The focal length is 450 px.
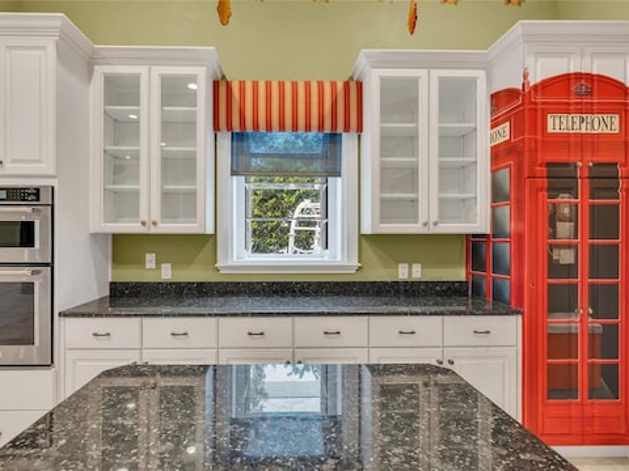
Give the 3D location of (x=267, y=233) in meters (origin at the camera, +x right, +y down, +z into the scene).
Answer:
(-0.37, -0.02, 3.55)

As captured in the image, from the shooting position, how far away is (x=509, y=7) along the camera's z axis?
3549 mm

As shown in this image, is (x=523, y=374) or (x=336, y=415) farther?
(x=523, y=374)

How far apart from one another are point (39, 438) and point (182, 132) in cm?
237

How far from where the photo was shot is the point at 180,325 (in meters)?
2.61

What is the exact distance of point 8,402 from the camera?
2.47m

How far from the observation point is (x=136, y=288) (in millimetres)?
3239

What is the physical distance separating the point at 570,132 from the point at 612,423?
1.76 metres

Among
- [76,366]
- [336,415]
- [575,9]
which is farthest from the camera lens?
[575,9]

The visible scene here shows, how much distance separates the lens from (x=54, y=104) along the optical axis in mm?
2504

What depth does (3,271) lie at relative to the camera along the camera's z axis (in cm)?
242

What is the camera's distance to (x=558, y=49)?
9.17 feet

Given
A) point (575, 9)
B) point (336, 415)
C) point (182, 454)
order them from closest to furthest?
point (182, 454) → point (336, 415) → point (575, 9)

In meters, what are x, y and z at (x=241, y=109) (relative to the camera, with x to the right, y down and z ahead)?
(-0.53, -0.92, 3.26)

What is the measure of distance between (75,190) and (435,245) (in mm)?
2534

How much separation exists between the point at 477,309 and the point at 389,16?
2.23 metres

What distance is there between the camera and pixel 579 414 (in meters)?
2.81

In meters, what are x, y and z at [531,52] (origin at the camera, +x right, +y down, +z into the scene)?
(1.29, -1.09, 2.79)

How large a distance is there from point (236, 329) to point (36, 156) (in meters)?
1.52

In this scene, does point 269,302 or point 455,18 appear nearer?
point 269,302

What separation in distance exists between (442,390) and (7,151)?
259 cm

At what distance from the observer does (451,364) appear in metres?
2.75

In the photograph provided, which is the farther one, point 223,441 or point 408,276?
point 408,276
